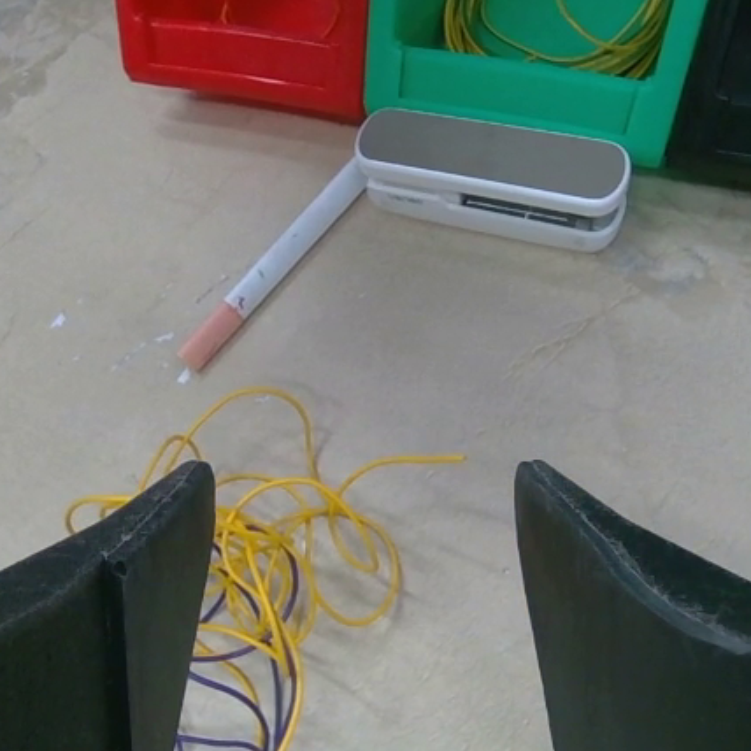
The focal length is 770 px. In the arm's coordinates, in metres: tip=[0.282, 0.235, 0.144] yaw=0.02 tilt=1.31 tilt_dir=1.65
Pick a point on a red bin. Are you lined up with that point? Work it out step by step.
Red bin: pixel (234, 30)
Where the gripper would land if it went straight down: (442, 590)
Error right in the picture ≈ -0.074 m
Error up in the picture ≈ 0.228 m
Picture right, in the arm's axes = (cos(yaw), sin(yaw)) = (cos(0.02), sin(0.02)) = (1.000, 0.020)
Picture up, in the arm's axes = (-sin(yaw), cos(yaw)) = (-0.020, 1.000)
Move = error right × picture right + error up × picture up = -0.074 × (1.000, 0.020) + 0.228 × (-0.020, 1.000) = (-0.079, 0.227) m
Goal = tip + move = (0.282, 0.235) + (-0.079, 0.227) = (0.203, 0.462) m
Length of the move = √((-0.079)² + 0.227²) = 0.240 m
Lined up (within 0.02 m)? 0.240 ≥ 0.02, so no
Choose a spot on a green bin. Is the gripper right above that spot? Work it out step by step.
Green bin: pixel (502, 88)
Where the gripper would land if it went straight down: (442, 590)
Error right in the picture ≈ 0.035 m
Error up in the picture ≈ 0.179 m
Picture right, in the arm's axes = (cos(yaw), sin(yaw)) = (cos(0.02), sin(0.02)) = (1.000, 0.020)
Picture up, in the arm's axes = (-sin(yaw), cos(yaw)) = (-0.020, 1.000)
Move = error right × picture right + error up × picture up = 0.035 × (1.000, 0.020) + 0.179 × (-0.020, 1.000) = (0.031, 0.180) m
Goal = tip + move = (0.282, 0.235) + (0.031, 0.180) = (0.313, 0.415) m
Length of the move = √(0.031² + 0.180²) = 0.183 m
Lined up (within 0.02 m)? 0.183 ≥ 0.02, so no
